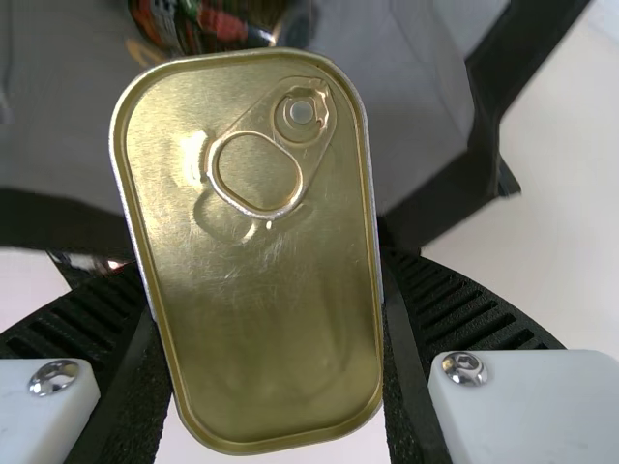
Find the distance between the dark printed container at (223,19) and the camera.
The distance between the lens and the dark printed container at (223,19) is 243 millimeters.
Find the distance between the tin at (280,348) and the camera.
The distance between the lens and the tin at (280,348) is 90 millimeters.
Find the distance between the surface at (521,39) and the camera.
The distance between the lens and the surface at (521,39) is 121 millimeters.
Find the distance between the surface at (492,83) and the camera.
The distance between the lens and the surface at (492,83) is 135 millimeters.
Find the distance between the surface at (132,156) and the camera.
The distance between the lens and the surface at (132,156) is 81 millimeters.
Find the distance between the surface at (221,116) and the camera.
The distance between the lens and the surface at (221,116) is 82 millimeters.
